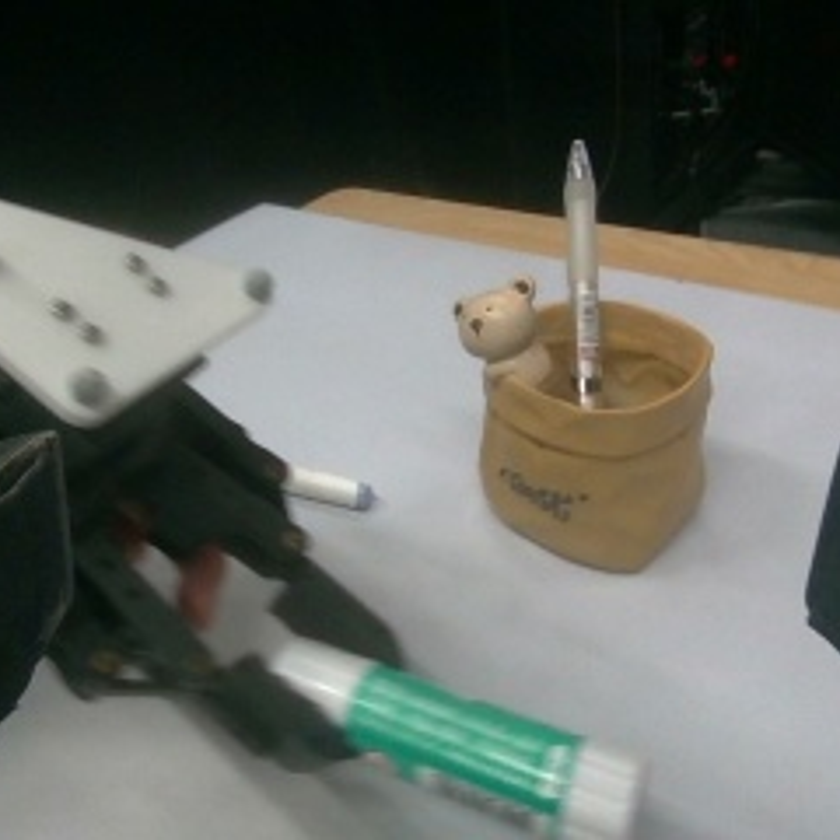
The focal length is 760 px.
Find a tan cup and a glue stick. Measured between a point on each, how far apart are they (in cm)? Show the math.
Tan cup: pixel (589, 470), depth ≈ 25.6 cm
Glue stick: pixel (502, 761), depth ≈ 17.6 cm
Offset in the image plane ≈ 7.6 cm
Depth offset = 25.6 - 17.6 = 8.0 cm
Straight-line distance = √(offset in the image plane² + depth offset²) = √(7.6² + 8.0²) = 11.0 cm
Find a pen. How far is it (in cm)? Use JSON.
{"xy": [579, 194], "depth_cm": 28.1}
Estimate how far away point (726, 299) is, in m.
0.42
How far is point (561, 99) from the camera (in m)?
1.53
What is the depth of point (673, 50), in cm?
177.5
